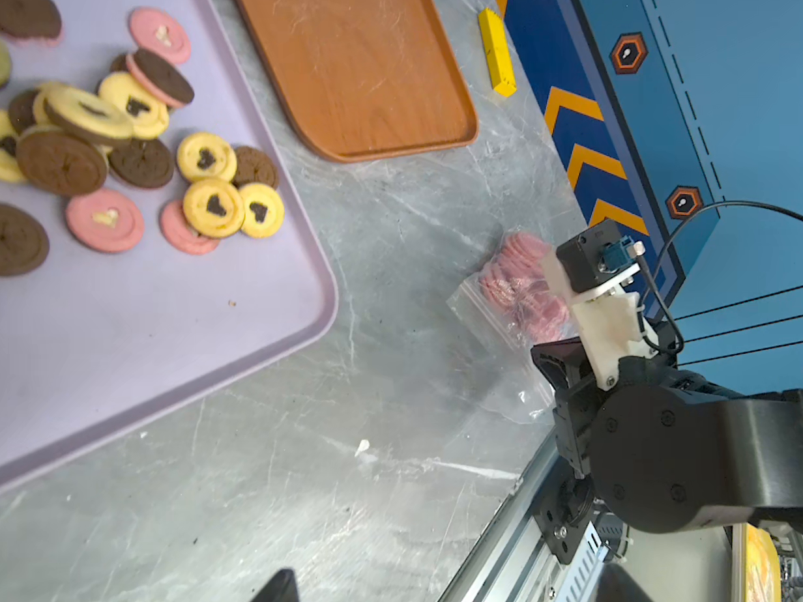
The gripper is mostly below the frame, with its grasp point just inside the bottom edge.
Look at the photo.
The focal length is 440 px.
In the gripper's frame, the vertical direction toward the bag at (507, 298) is down.
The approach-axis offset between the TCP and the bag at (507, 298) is 0.30 metres.
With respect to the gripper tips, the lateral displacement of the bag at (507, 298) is 0.05 metres right.
